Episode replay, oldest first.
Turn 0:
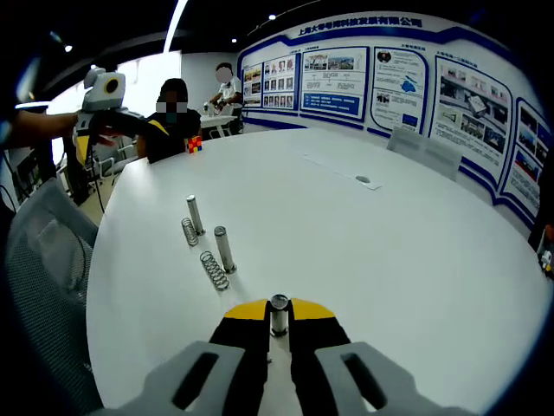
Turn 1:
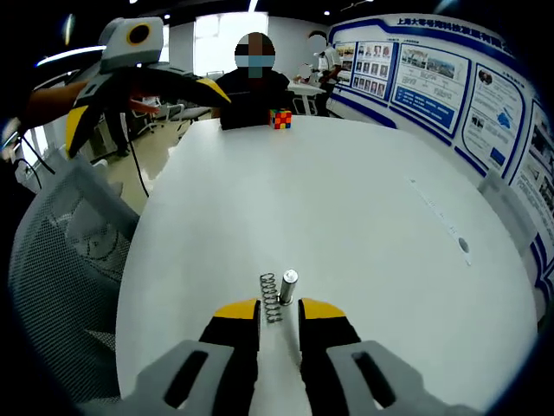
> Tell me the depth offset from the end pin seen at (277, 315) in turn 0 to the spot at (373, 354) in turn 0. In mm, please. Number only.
-67
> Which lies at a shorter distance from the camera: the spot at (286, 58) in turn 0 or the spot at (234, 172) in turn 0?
spot at (234, 172) in turn 0
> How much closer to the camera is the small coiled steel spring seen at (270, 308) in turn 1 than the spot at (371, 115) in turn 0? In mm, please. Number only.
1588
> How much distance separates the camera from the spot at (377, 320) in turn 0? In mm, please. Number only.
140
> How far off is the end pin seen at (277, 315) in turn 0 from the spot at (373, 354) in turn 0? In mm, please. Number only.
78
